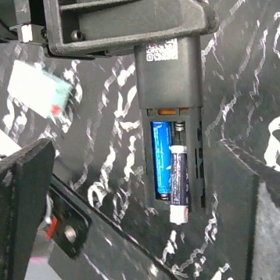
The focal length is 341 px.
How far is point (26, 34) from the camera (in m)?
0.184
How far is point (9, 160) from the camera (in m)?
0.114
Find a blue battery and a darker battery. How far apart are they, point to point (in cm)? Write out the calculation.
Blue battery: at (160, 157), depth ≈ 19.4 cm
Darker battery: at (179, 177), depth ≈ 18.8 cm
Gap across the image ≈ 1.5 cm
Depth gap = 19.4 − 18.8 = 0.6 cm
Total distance = √(gap across the image² + depth gap²) = √(1.5² + 0.6²) = 1.6 cm
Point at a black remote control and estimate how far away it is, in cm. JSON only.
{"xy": [169, 59], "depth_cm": 18.7}
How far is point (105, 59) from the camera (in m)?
0.487
